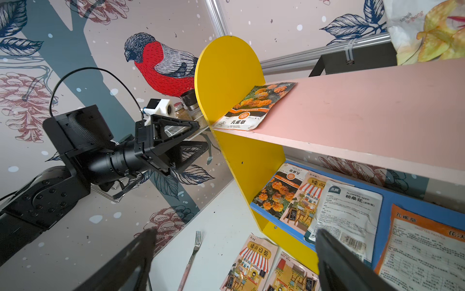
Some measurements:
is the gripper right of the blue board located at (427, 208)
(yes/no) No
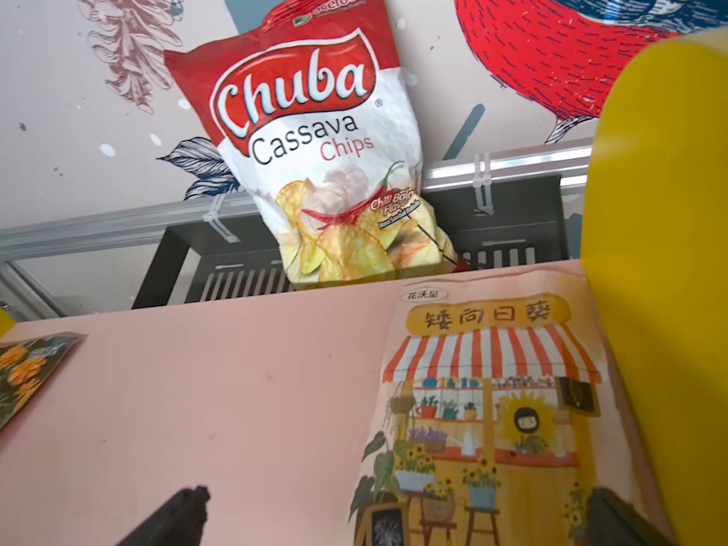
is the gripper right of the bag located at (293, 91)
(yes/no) Yes
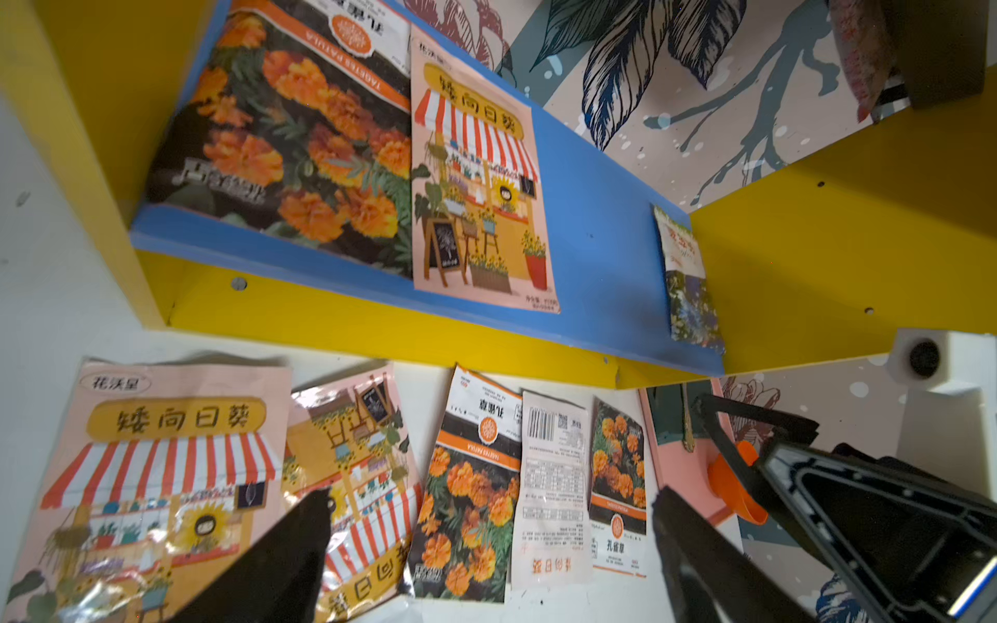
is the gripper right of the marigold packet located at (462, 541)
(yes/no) Yes
